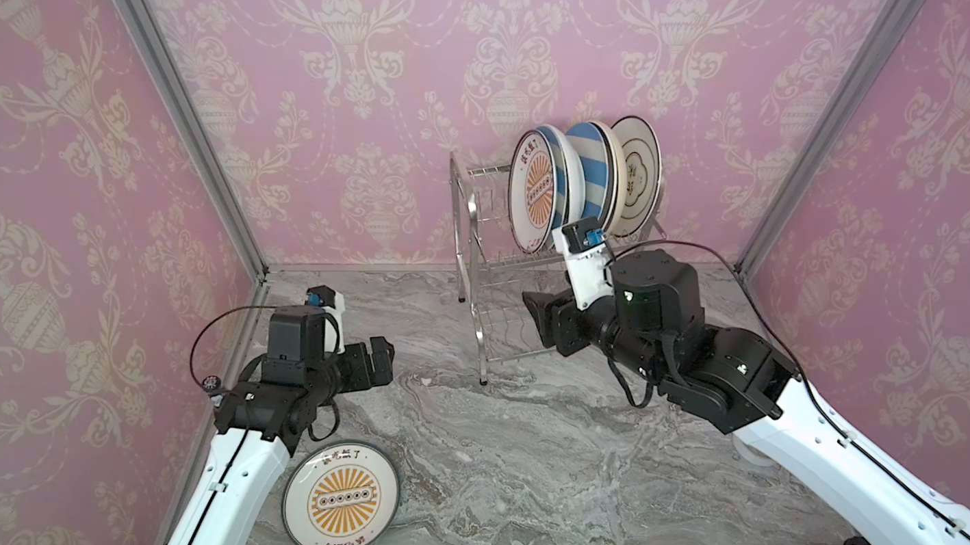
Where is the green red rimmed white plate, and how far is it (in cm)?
(623, 179), 77.2 cm
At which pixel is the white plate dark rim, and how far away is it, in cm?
(643, 157), 83.8 cm
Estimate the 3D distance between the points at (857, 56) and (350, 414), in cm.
110.6
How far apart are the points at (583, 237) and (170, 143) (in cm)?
82.7
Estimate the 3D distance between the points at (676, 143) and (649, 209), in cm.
25.0
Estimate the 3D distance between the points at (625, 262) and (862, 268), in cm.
71.1
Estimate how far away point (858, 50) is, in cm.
86.9
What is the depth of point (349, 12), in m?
0.84
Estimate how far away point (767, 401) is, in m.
0.42
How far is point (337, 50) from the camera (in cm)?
88.1
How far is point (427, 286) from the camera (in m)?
1.20
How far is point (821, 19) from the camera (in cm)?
83.5
